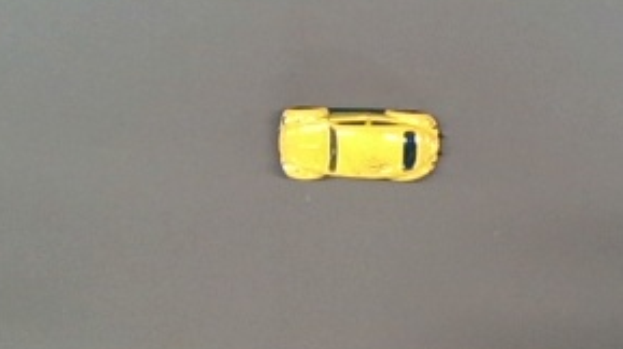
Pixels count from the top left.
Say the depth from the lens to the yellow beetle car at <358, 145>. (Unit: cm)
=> approx. 53.6 centimeters
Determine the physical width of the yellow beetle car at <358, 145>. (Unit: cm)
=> approx. 4.5 centimeters
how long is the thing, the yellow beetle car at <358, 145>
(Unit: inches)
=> approx. 4.2 inches
